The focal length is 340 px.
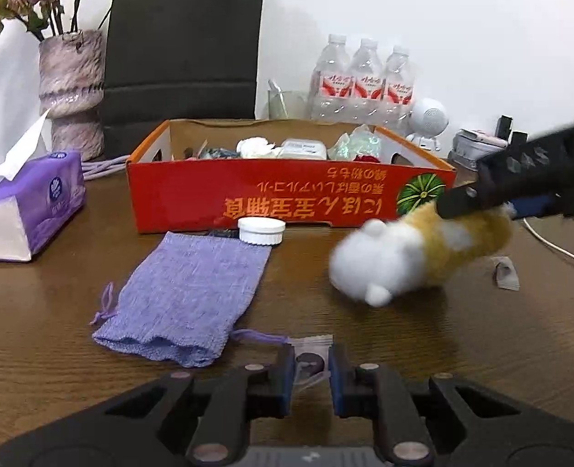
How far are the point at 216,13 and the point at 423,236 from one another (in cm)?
47.5

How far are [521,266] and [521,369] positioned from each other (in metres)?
0.168

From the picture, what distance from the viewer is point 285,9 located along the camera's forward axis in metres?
0.546

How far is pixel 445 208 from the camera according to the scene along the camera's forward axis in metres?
0.179

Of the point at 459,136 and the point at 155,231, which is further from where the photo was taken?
the point at 459,136

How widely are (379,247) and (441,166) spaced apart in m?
0.209

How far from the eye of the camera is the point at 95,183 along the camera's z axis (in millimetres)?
435

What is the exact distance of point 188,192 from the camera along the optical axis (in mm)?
297

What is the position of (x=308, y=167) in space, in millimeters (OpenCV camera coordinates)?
(18, -59, 302)

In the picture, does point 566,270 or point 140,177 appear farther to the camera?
point 566,270

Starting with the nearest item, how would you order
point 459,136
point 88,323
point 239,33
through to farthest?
1. point 88,323
2. point 239,33
3. point 459,136

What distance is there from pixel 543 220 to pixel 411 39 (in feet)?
1.430

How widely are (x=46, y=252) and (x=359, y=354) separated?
0.299 metres

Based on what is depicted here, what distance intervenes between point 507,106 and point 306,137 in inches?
21.46

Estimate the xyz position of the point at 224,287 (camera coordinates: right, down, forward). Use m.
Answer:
(-0.044, 0.038, 0.238)

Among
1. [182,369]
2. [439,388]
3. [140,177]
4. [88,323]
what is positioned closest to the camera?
[439,388]

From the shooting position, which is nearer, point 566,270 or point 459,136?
point 566,270

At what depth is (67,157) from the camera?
0.321 meters

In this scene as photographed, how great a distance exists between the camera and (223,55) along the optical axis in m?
0.482

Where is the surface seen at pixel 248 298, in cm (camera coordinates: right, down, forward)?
(-2.7, 4.4, 22.9)

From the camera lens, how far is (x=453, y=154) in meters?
0.703

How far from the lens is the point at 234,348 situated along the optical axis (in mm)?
197

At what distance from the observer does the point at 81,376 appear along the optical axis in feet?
0.538
